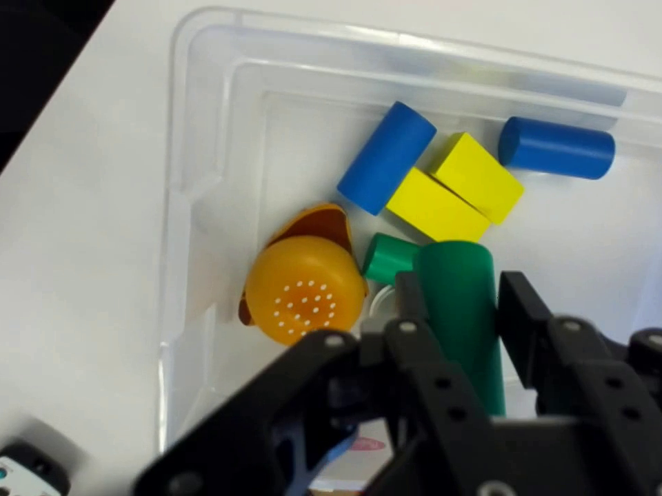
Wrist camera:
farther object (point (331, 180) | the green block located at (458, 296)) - Point (331, 180)
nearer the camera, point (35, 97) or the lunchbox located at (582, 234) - The lunchbox located at (582, 234)
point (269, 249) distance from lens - 29.6 cm
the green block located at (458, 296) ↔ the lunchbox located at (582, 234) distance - 21.9 cm
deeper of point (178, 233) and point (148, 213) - Point (148, 213)
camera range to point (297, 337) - 30.0 cm
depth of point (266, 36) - 20.8 cm
